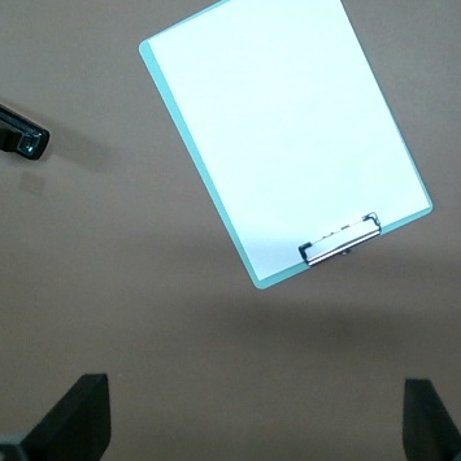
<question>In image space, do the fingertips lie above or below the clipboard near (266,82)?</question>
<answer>Below.</answer>
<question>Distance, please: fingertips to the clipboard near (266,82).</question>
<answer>Approximately 43.9 centimeters.</answer>
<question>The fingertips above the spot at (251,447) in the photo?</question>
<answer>Yes.</answer>
